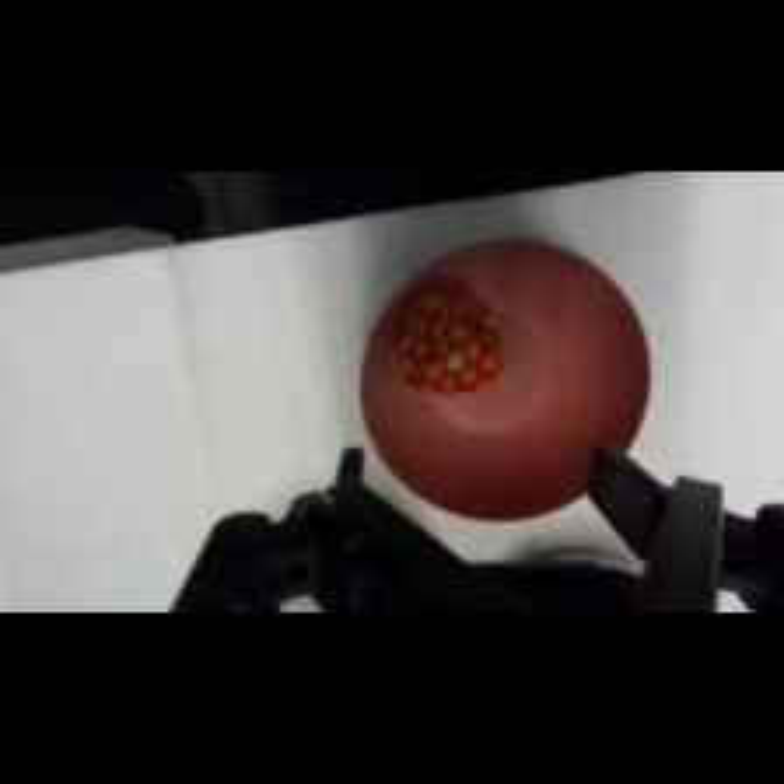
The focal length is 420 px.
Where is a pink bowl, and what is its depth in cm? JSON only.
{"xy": [575, 379], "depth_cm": 29.9}
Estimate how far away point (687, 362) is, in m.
0.31
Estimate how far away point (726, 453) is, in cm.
31.8
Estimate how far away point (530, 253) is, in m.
0.25
